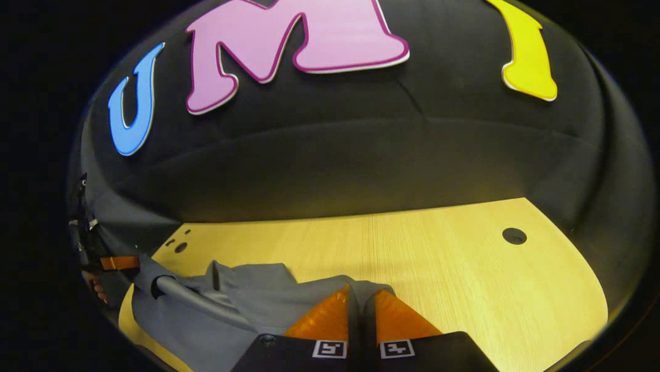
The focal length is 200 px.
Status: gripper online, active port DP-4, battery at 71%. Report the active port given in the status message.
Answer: DP-4
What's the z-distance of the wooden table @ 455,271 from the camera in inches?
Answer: 9.1
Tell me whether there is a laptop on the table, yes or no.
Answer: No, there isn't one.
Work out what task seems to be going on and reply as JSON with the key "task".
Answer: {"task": "handling a piece of cloth on a table, perhaps to fold or spread it"}
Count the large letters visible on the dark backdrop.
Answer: There are three large letters on the backdrop.
